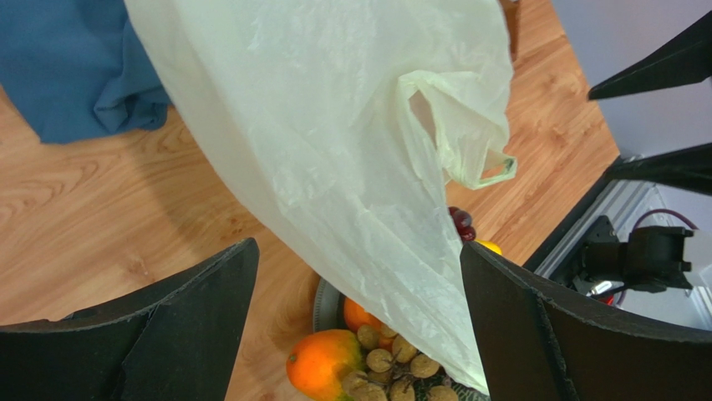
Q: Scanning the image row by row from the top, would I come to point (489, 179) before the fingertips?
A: Yes.
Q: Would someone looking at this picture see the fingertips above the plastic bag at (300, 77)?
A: No.
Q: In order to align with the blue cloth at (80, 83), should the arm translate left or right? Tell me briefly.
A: From what I can see, left.
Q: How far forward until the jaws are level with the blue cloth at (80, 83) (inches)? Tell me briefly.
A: 6.8 inches forward.
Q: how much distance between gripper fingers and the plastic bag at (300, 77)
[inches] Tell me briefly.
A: I estimate 6.1 inches.
